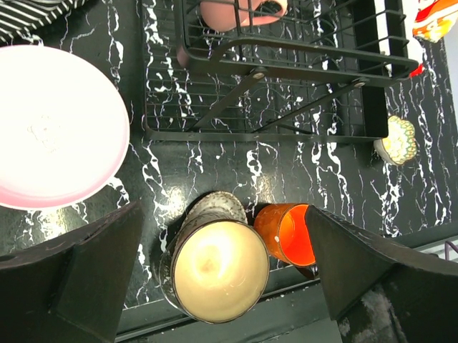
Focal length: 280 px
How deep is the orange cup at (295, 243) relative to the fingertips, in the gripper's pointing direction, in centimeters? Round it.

About 12cm.

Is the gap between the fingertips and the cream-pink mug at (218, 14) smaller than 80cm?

yes

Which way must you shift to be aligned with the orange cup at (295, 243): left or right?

Looks like right.

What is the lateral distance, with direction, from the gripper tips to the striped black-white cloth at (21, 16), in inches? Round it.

Close to 10in to the left.

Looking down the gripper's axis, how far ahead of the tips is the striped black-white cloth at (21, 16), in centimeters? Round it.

28cm along the approach axis.

